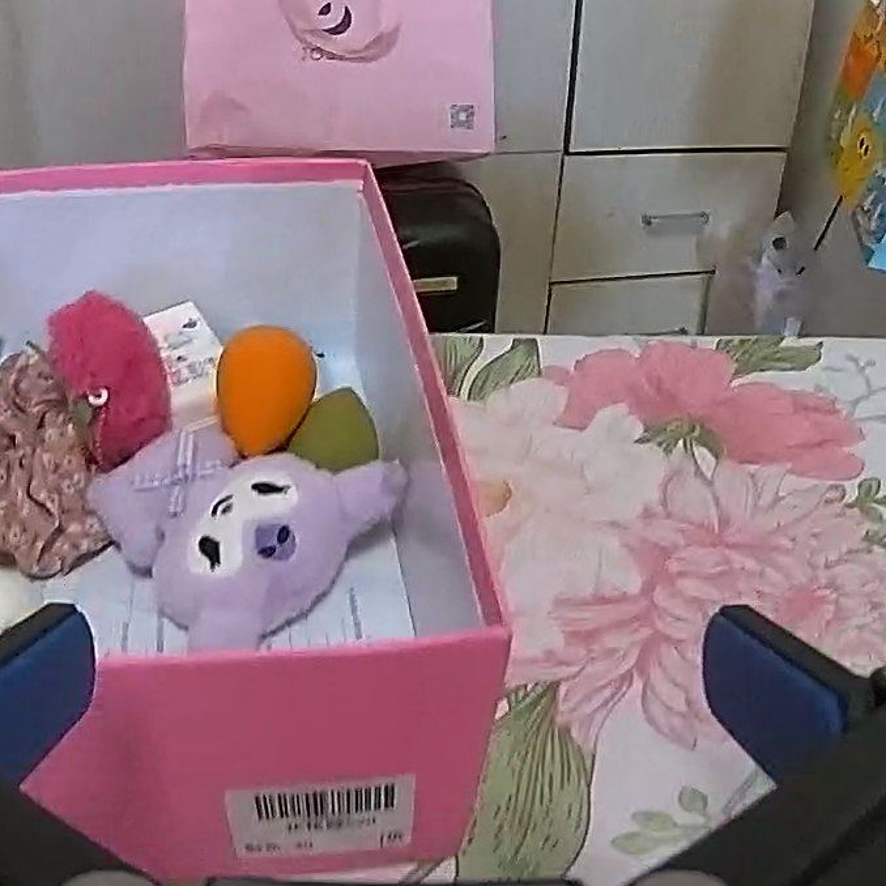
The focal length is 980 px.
> Suppose the photo fades out column by column, beginning on the left. Is the orange soft ball gone before the middle of the picture?
Yes
> Hooking the orange soft ball and towing it leftward across the picture would take it which way, toward the centre or away from the centre?
Away from the centre
> The pink box at pixel [177, 752] lands on which side, left or right, if the image is flipped side-to-side?
Right
